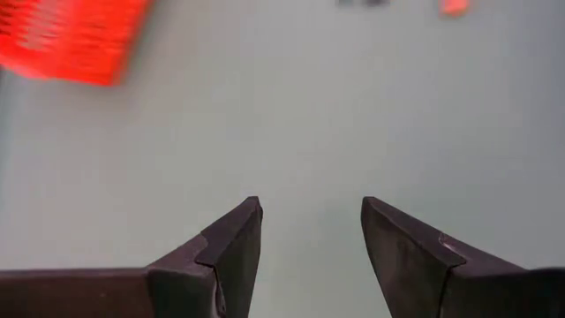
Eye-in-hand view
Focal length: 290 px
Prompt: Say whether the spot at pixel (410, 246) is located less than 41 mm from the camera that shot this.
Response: no

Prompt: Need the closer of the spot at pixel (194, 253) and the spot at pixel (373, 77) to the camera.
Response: the spot at pixel (194, 253)

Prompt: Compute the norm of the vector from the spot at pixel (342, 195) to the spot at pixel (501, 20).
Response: 127 mm

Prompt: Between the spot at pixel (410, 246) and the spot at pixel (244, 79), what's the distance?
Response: 151 mm

